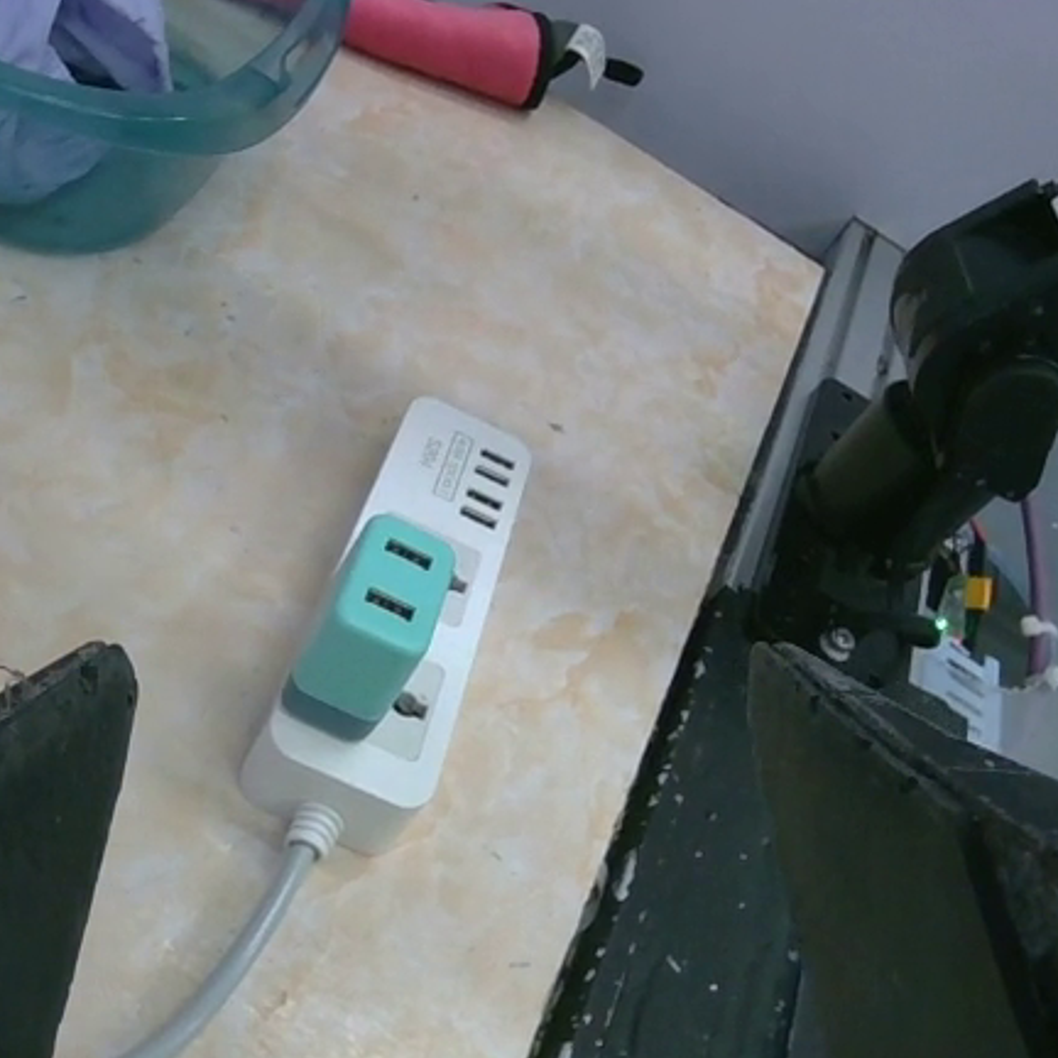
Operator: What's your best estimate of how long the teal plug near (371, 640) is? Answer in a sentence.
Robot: The overall length of the teal plug near (371, 640) works out to 58 millimeters.
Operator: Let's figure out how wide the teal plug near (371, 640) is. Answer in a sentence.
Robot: For the teal plug near (371, 640), the width is 26 millimeters.
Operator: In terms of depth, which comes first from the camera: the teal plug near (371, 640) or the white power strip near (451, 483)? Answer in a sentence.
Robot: From the camera's viewpoint, the closer of the teal plug near (371, 640) and the white power strip near (451, 483) is the teal plug.
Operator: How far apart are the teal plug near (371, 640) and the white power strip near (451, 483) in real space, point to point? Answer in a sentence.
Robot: The actual distance between the teal plug near (371, 640) and the white power strip near (451, 483) is close to 117 millimeters.
